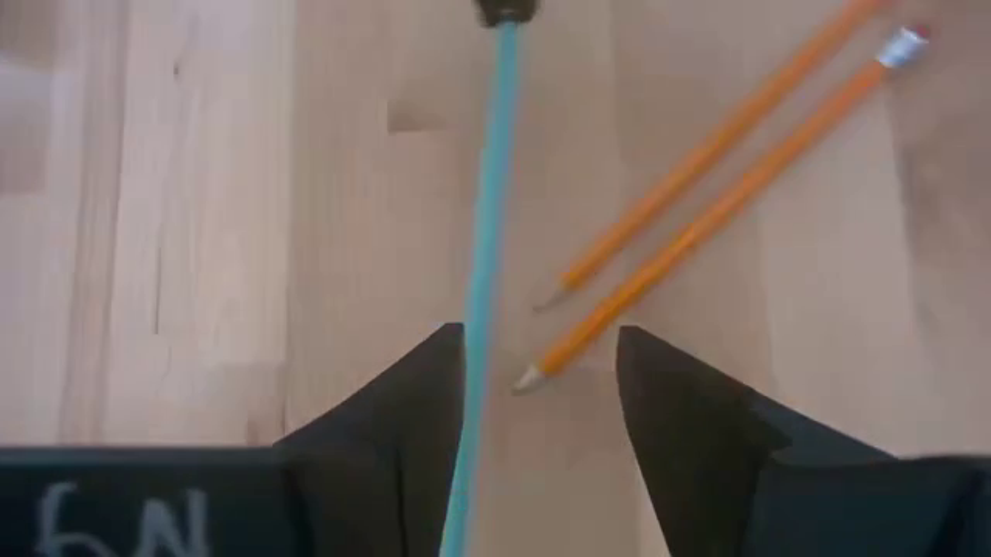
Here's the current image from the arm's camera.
> Which direction and how far sideways to align the fingertips with the orange pencil seen at (903, 48) (mm)?
right 129
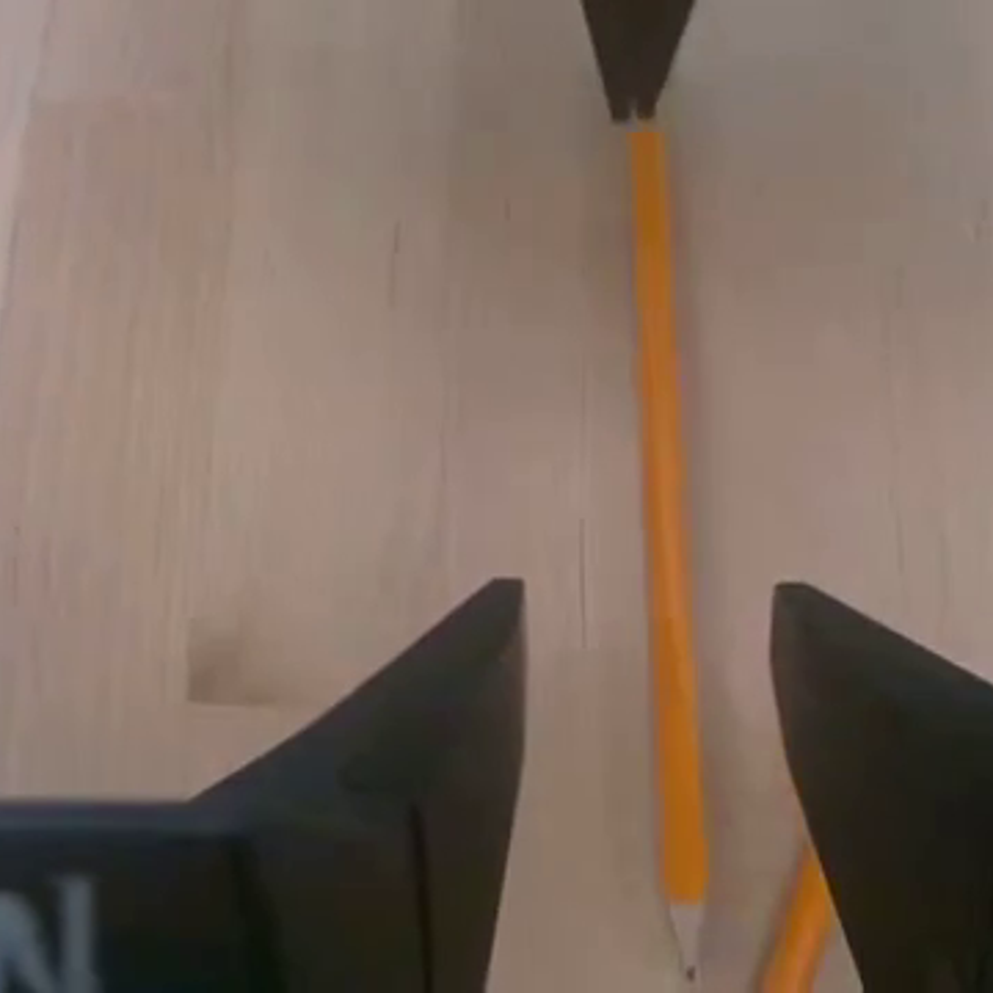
> Which direction and how far sideways to align the fingertips with the orange pencil seen at (660, 404) (mm)?
right 12
